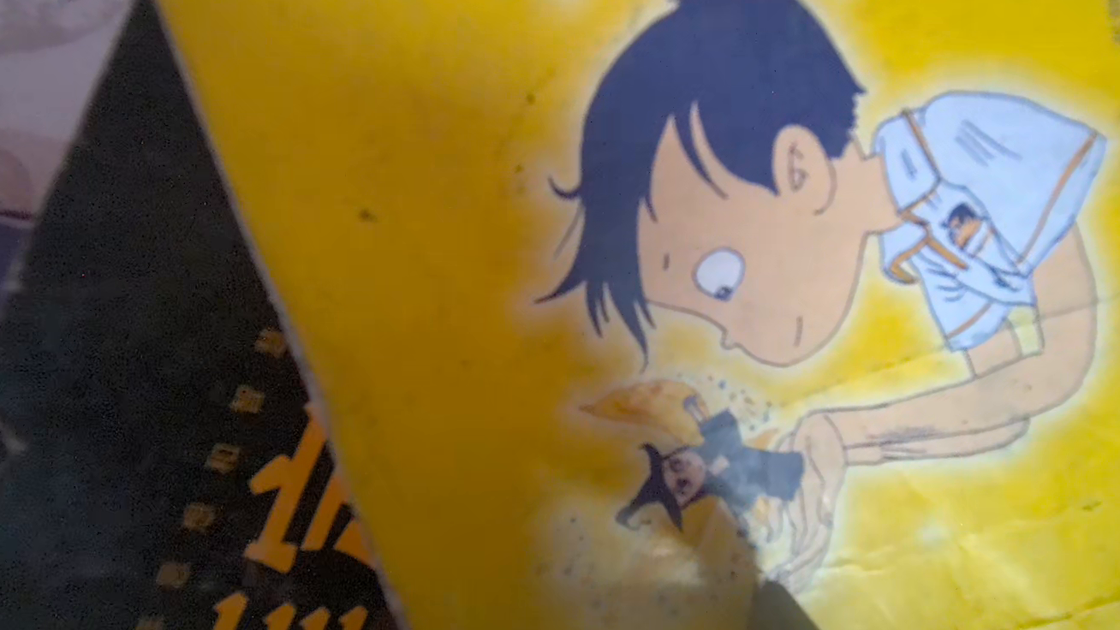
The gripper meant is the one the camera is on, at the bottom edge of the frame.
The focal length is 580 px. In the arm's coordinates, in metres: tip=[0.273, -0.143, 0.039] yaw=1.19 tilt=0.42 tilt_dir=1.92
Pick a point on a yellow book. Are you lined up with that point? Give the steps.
Yellow book: at (836, 163)
Spot straight below the gripper: (585, 620)
Offset right in the picture ≈ 0.033 m
Offset up in the picture ≈ 0.068 m
Picture right, in the arm's axes = (cos(yaw), sin(yaw)) = (cos(1.19), sin(1.19)) = (0.372, 0.928)
Picture up, in the arm's axes = (-sin(yaw), cos(yaw)) = (-0.928, 0.372)
Move = offset right × picture right + offset up × picture up = 0.033 × (0.372, 0.928) + 0.068 × (-0.928, 0.372) = (-0.051, 0.056) m
New position = tip + move = (0.273, -0.143) + (-0.051, 0.056) = (0.222, -0.087) m
Distance to move = √((-0.051)² + 0.056²) = 0.076 m
Lined up (within 0.02 m)? 0.076 ≥ 0.02, so no
